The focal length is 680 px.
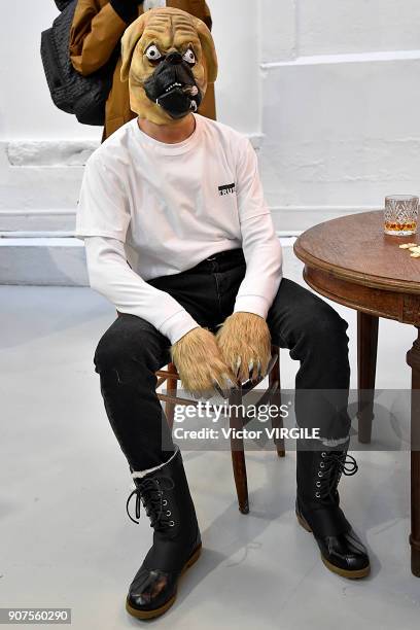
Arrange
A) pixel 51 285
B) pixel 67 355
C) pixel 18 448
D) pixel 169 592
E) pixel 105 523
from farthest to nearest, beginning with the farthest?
pixel 51 285
pixel 67 355
pixel 18 448
pixel 105 523
pixel 169 592

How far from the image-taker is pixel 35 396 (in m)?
2.62

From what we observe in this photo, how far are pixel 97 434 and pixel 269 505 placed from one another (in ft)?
2.32

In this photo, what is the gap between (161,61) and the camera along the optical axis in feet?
5.24

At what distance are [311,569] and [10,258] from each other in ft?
10.2

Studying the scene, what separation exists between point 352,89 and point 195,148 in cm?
206

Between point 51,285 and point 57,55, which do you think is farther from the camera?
point 51,285

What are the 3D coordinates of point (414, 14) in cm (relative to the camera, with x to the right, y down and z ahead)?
(100, -146, 331)

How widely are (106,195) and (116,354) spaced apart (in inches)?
16.1

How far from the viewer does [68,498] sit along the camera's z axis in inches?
76.5

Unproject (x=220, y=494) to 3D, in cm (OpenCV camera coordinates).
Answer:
(3, 51, 193)

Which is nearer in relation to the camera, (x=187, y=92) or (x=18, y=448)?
(x=187, y=92)

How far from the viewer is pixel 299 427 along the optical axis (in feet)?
5.27

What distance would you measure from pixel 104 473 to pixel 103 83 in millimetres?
1370

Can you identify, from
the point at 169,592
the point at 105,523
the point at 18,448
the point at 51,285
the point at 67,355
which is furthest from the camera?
the point at 51,285

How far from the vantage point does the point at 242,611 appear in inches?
58.4

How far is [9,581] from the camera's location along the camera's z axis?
5.30ft

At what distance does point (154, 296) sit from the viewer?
1.56 m

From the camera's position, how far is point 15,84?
418 centimetres

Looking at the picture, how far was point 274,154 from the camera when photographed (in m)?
3.70

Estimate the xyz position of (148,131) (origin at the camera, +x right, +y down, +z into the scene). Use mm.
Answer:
(-151, -453, 1673)

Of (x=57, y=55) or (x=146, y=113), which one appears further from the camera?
(x=57, y=55)

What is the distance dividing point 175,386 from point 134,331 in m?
0.63
